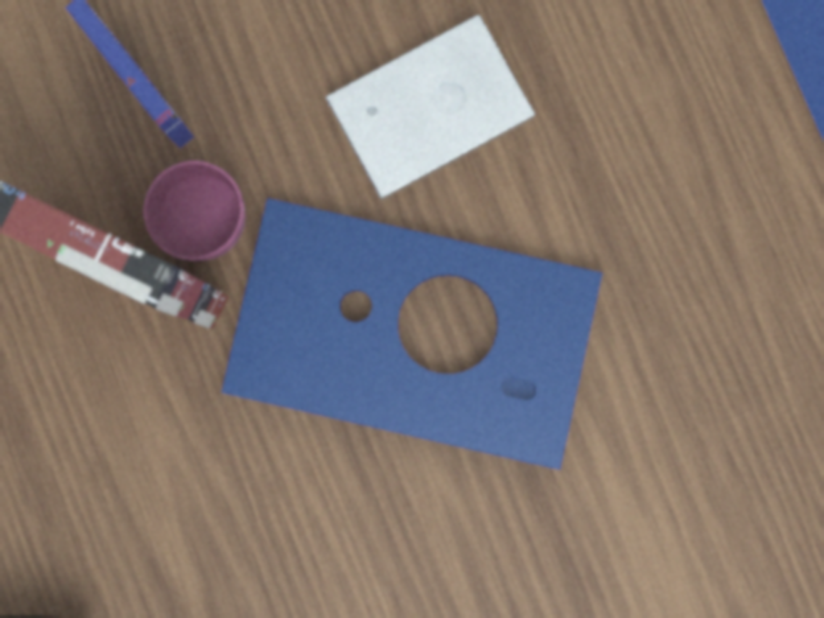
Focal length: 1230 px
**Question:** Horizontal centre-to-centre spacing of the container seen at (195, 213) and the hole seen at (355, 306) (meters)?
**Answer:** approximately 0.068 m

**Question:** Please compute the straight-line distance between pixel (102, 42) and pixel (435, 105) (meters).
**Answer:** approximately 0.123 m

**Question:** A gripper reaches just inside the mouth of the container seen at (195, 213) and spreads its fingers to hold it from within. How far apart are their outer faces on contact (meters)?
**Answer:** approximately 0.034 m

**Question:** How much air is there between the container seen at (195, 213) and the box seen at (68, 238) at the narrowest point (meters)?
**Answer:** approximately 0.004 m

